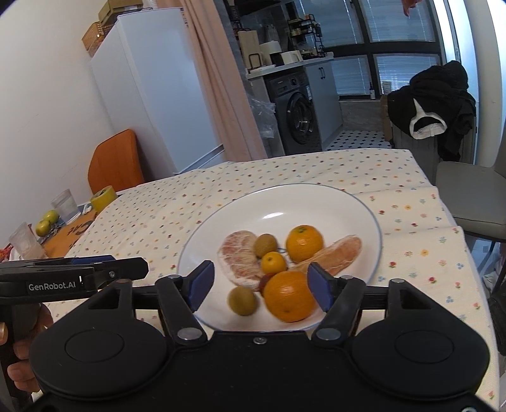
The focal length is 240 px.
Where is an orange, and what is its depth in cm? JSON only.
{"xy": [304, 241], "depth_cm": 22.1}
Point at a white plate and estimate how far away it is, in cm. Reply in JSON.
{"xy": [273, 210], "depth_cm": 30.2}
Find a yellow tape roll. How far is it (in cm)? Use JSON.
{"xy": [106, 196], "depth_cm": 54.7}
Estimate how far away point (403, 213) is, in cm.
25.2
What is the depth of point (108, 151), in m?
1.11
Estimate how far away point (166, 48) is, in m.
0.87
